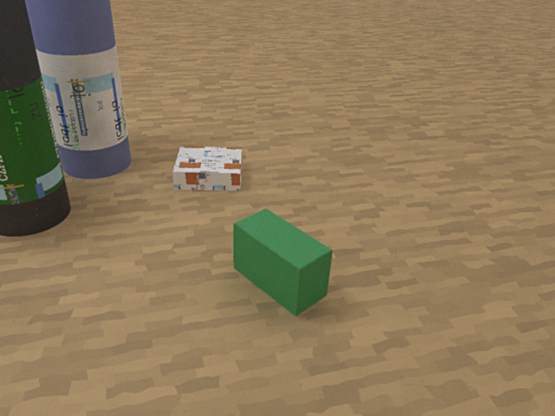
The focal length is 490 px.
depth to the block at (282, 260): 16.3 inches.
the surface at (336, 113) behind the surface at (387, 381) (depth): 18.2 inches.
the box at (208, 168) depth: 23.6 inches.
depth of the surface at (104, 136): 23.4 inches.
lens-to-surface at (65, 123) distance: 22.7 inches.
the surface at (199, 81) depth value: 37.2 inches.
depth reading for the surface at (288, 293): 16.8 inches.
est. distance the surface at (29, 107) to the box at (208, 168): 8.2 inches.
